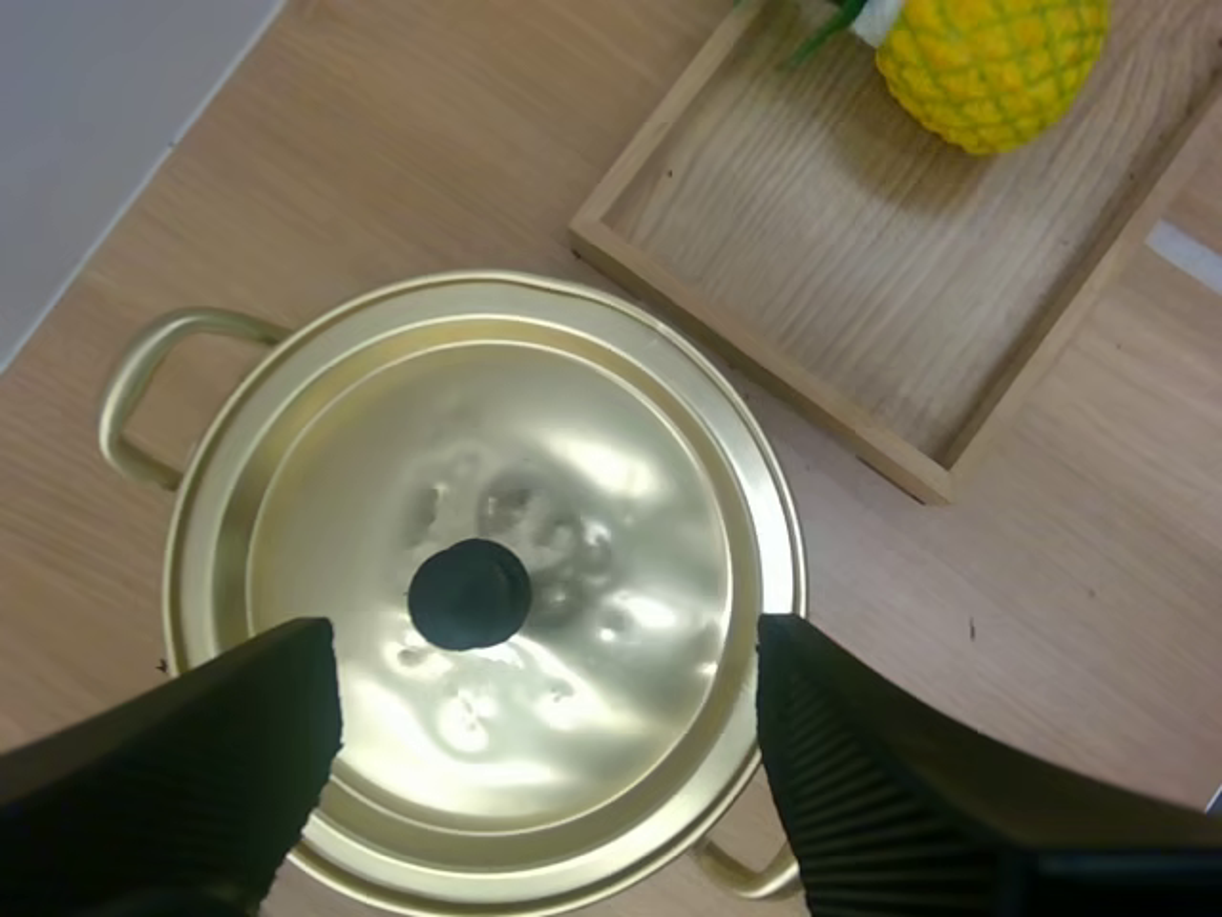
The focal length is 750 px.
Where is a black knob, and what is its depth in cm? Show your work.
Location: (468, 593)
Edges: (407, 594), (529, 594)
Span in the image = 529 - 407 = 122 px
True span ≈ 3.0 cm
Distance from the camera = focal length × true span / span in the image = 750 × 3.0 / 122 = 18.4 cm
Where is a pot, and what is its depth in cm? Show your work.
Location: (493, 472)
Edges: (166, 620), (803, 570)
Span in the image = √((803 - 166)² + (620 - 570)²) = 639 px
True span ≈ 17.0 cm
Distance from the camera = focal length × true span / span in the image = 750 × 17.0 / 639 = 20.0 cm
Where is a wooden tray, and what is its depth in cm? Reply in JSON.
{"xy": [892, 277], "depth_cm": 26.5}
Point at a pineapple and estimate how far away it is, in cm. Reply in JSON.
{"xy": [986, 71], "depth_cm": 21.8}
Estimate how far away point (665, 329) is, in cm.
19.8
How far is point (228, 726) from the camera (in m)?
0.086
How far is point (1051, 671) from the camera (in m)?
0.264
